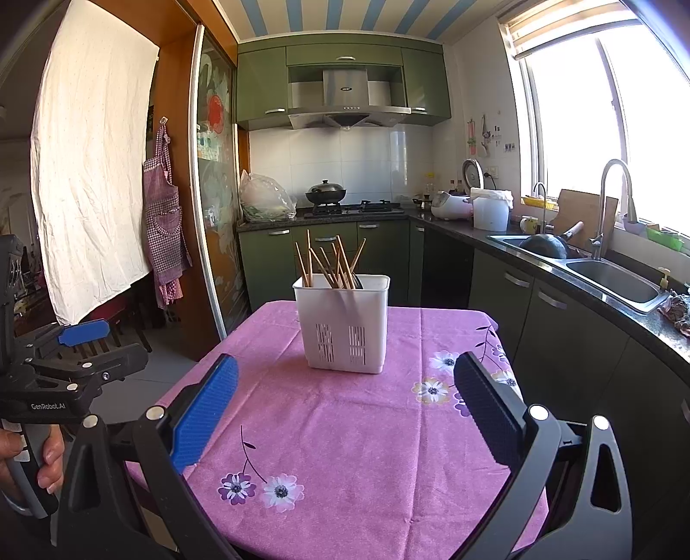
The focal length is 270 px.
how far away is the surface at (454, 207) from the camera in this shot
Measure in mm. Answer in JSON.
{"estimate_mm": 1461}

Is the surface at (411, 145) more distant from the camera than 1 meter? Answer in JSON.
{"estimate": true}

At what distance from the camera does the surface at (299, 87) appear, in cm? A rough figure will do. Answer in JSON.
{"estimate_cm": 189}

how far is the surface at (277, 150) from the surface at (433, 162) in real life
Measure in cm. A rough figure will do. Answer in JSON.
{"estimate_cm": 145}

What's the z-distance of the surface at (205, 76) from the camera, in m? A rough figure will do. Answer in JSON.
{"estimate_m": 1.08}

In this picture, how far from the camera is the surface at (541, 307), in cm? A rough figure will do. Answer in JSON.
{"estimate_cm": 66}

